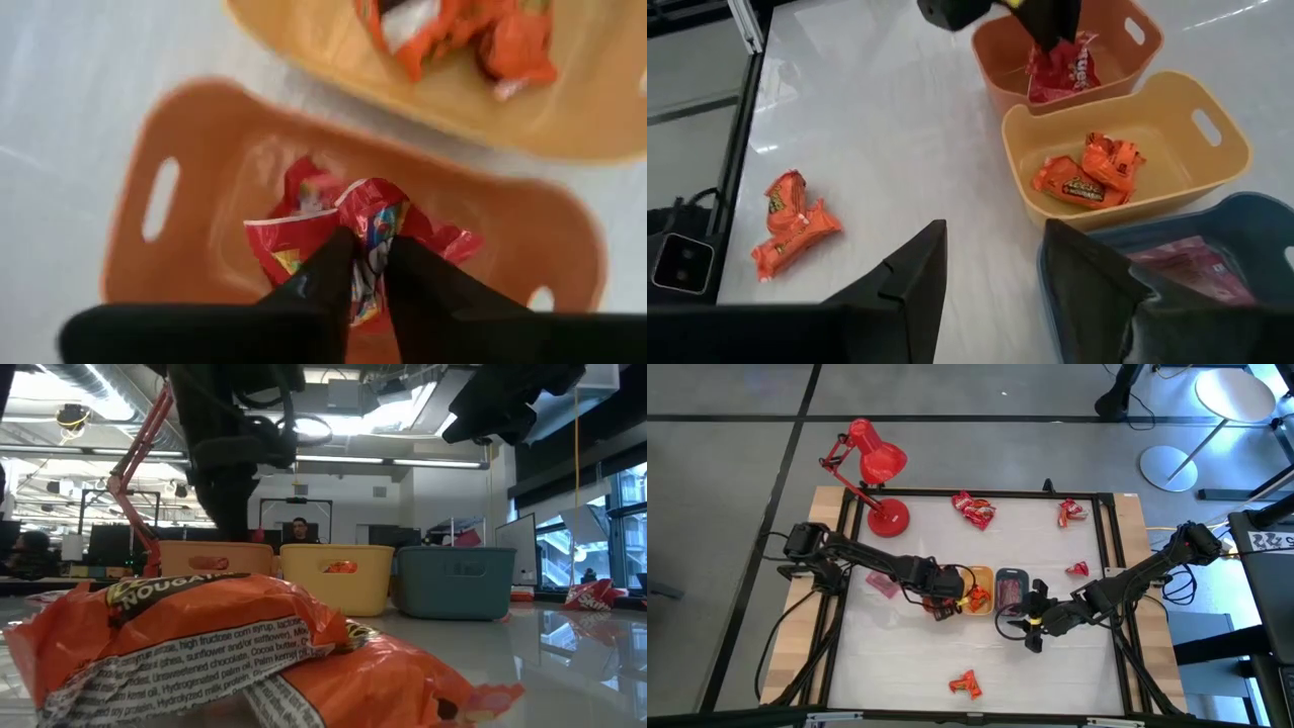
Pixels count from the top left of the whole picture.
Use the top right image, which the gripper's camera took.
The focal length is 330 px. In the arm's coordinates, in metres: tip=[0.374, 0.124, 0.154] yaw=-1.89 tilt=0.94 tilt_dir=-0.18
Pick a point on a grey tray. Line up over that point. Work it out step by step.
Grey tray: at (1253, 227)
Spot straight below the gripper: (1024, 319)
Error right in the image: about 0.151 m
Error up in the image: about 0.044 m
Image right, in the arm's axes = (cos(yaw), sin(yaw)) = (cos(-1.89), sin(-1.89)) = (-0.314, -0.949)
Image up, in the arm's axes = (-sin(yaw), cos(yaw)) = (0.949, -0.314)
Move = error right * image right + error up * image up = 0.151 * (-0.314, -0.949) + 0.044 * (0.949, -0.314) = (-0.006, -0.157) m
Goal = tip + move = (0.374, 0.124) + (-0.006, -0.157) = (0.368, -0.033) m
Length of the move = sqrt((-0.006)^2 + (-0.157)^2) = 0.157 m
Already lined up (within 0.02 m)? 0.157 >= 0.02, so no
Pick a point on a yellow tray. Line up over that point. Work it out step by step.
Yellow tray: at (1213, 152)
Spot straight below the gripper: (1024, 319)
Error right in the image: about 0.148 m
Error up in the image: about 0.104 m
Image right, in the arm's axes = (cos(yaw), sin(yaw)) = (cos(-1.89), sin(-1.89)) = (-0.314, -0.949)
Image up, in the arm's axes = (-sin(yaw), cos(yaw)) = (0.949, -0.314)
Move = error right * image right + error up * image up = 0.148 * (-0.314, -0.949) + 0.104 * (0.949, -0.314) = (0.052, -0.173) m
Goal = tip + move = (0.374, 0.124) + (0.052, -0.173) = (0.426, -0.049) m
Length of the move = sqrt(0.052^2 + (-0.173)^2) = 0.181 m
Already lined up (within 0.02 m)? 0.181 >= 0.02, so no
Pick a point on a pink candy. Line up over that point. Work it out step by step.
Pink candy: at (1189, 263)
Spot straight below the gripper: (1024, 319)
Error right in the image: about 0.116 m
Error up in the image: about 0.030 m
Image right, in the arm's axes = (cos(yaw), sin(yaw)) = (cos(-1.89), sin(-1.89)) = (-0.314, -0.949)
Image up, in the arm's axes = (-sin(yaw), cos(yaw)) = (0.949, -0.314)
Move = error right * image right + error up * image up = 0.116 * (-0.314, -0.949) + 0.030 * (0.949, -0.314) = (-0.008, -0.120) m
Goal = tip + move = (0.374, 0.124) + (-0.008, -0.120) = (0.366, 0.004) m
Length of the move = sqrt((-0.008)^2 + (-0.120)^2) = 0.120 m
Already lined up (within 0.02 m)? 0.120 >= 0.02, so no
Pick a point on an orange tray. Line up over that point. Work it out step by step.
Orange tray: at (1062, 65)
Spot straight below the gripper: (1024, 319)
Error right in the image: about 0.057 m
Error up in the image: about 0.220 m
Image right, in the arm's axes = (cos(yaw), sin(yaw)) = (cos(-1.89), sin(-1.89)) = (-0.314, -0.949)
Image up, in the arm's axes = (-sin(yaw), cos(yaw)) = (0.949, -0.314)
Move = error right * image right + error up * image up = 0.057 * (-0.314, -0.949) + 0.220 * (0.949, -0.314) = (0.191, -0.123) m
Goal = tip + move = (0.374, 0.124) + (0.191, -0.123) = (0.565, 0.001) m
Length of the move = sqrt(0.191^2 + (-0.123)^2) = 0.227 m
Already lined up (within 0.02 m)? 0.227 >= 0.02, so no
